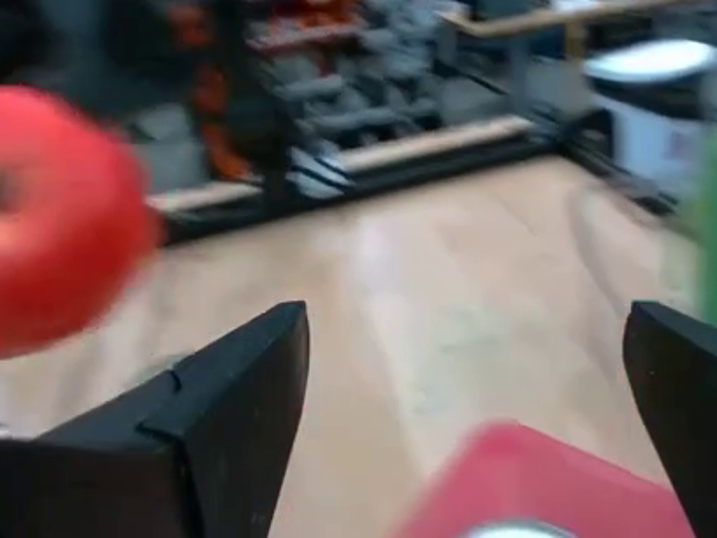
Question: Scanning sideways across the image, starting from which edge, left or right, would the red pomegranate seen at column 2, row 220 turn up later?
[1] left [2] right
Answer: 2

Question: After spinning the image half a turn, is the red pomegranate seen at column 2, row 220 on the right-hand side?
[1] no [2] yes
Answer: 2

